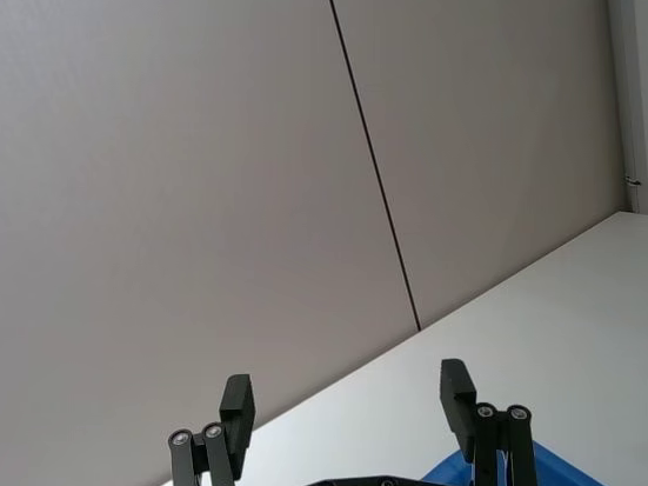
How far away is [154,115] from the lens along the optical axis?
0.426 m

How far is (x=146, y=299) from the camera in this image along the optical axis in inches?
17.74

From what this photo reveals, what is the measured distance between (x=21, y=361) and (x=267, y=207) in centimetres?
26.2

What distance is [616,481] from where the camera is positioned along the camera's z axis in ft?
1.144

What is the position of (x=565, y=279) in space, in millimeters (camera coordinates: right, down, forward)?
(324, 49, 616)

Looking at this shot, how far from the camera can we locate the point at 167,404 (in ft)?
1.565

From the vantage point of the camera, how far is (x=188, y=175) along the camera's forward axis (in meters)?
0.449

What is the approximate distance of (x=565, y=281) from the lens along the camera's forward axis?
610 millimetres

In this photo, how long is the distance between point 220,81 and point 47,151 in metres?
0.165

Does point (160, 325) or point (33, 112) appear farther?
point (160, 325)

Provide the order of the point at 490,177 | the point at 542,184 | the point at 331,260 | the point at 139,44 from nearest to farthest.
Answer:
1. the point at 139,44
2. the point at 331,260
3. the point at 490,177
4. the point at 542,184

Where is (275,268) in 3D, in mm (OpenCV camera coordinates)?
(-52, 28, 505)

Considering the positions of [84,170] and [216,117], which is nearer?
[84,170]

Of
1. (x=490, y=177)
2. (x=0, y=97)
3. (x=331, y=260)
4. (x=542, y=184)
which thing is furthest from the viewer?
(x=542, y=184)

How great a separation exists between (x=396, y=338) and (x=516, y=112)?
34.4 centimetres

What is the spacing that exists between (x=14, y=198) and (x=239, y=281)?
8.40 inches

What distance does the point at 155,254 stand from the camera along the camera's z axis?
0.447m

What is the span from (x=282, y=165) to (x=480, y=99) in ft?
0.931

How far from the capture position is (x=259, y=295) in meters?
0.502

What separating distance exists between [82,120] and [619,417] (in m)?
0.532

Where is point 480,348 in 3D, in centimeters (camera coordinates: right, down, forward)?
(18.1, 12.2, 53.6)

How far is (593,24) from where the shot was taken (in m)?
0.652
